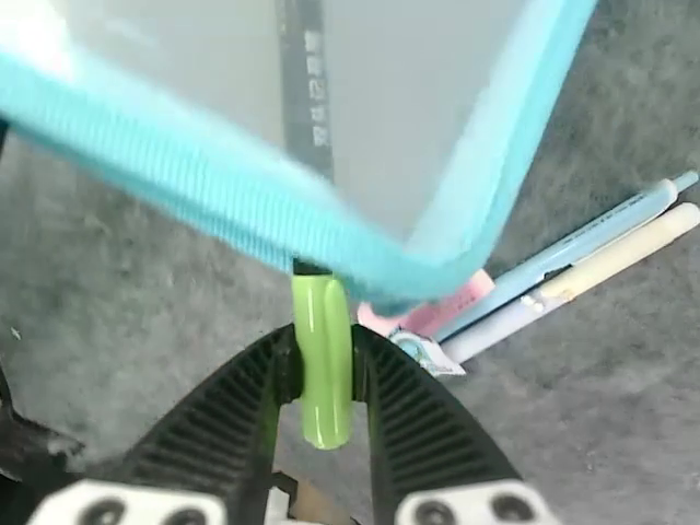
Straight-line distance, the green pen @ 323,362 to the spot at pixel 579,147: 0.147 m.
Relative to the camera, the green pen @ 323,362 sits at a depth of 0.122 m.
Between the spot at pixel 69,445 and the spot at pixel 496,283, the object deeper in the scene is the spot at pixel 69,445.
